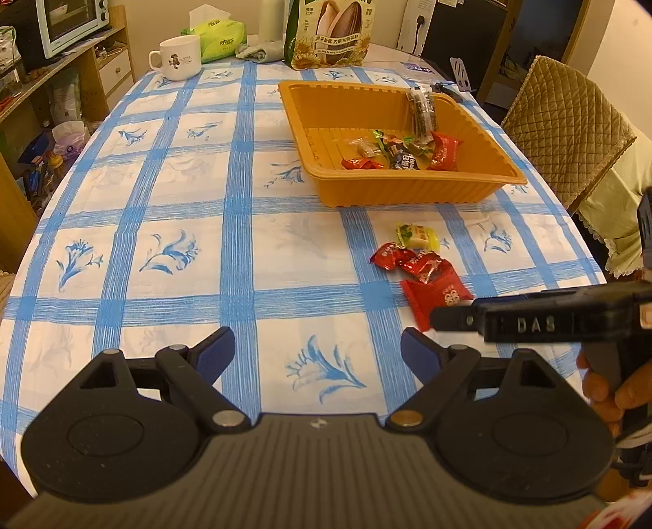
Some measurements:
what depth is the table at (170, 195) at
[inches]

From where the picture was taken, the table at (170, 195) is about 12.0 inches away.

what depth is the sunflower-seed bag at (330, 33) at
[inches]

From where the picture was taken, the sunflower-seed bag at (330, 33) is about 19.7 inches away.

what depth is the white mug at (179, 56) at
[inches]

From where the picture was taken, the white mug at (179, 56) is about 17.4 inches away.

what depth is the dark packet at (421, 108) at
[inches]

From where the picture was taken, the dark packet at (421, 108) is about 15.1 inches away.

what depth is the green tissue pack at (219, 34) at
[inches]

From where the picture was taken, the green tissue pack at (219, 34) is about 20.7 inches away.

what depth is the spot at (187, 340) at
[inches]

From where the picture was taken, the spot at (187, 340) is about 8.5 inches away.

